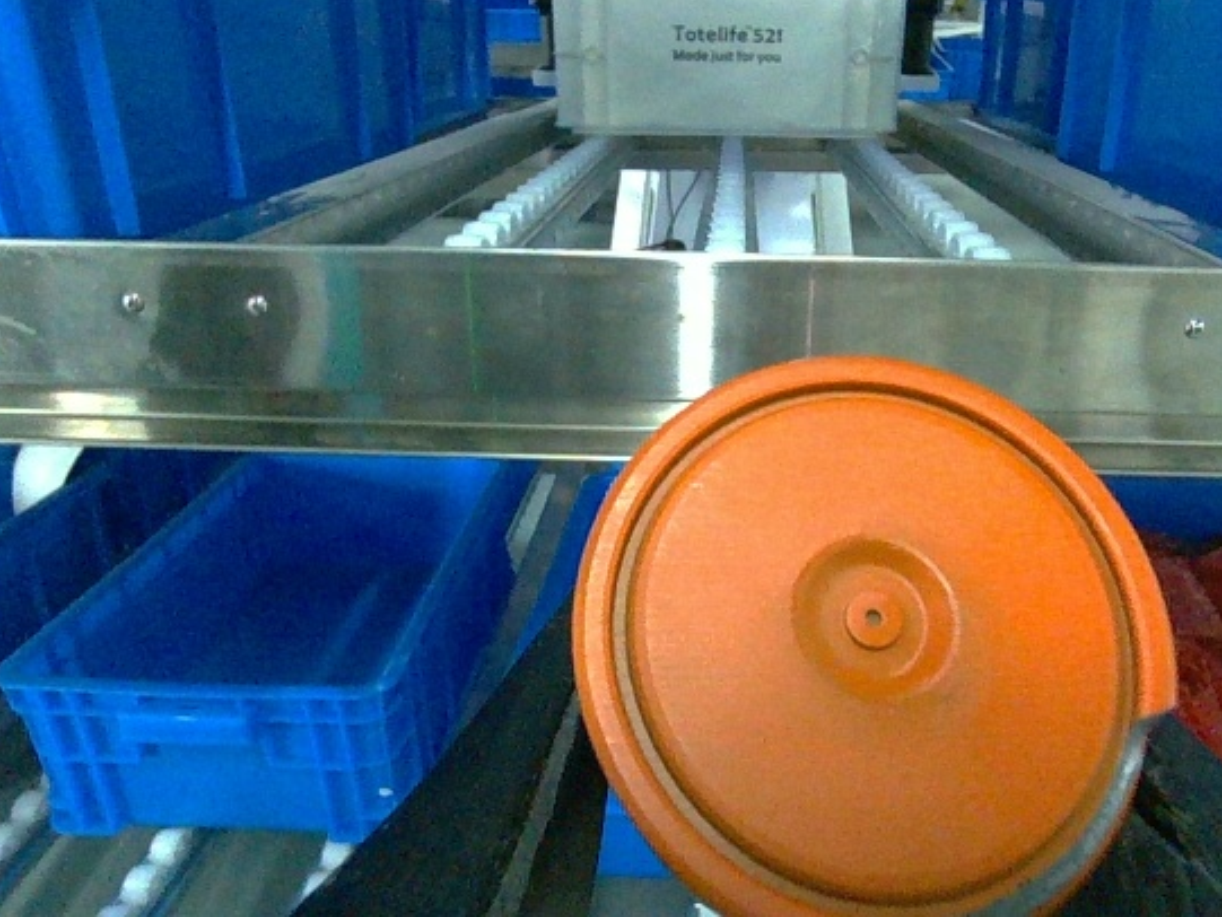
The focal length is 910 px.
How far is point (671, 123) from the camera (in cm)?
101.5
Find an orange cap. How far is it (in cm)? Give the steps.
Pixel: (873, 633)
Endpoints: (577, 638), (1171, 638)
Apparent span = 1171 − 577 = 594 px
Physical span ≈ 4.4 cm
Distance from the camera = focal length × physical span ÷ apparent span = 910 × 4.4 ÷ 594 = 6.7 cm
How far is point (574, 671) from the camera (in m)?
0.07
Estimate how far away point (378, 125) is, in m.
0.75
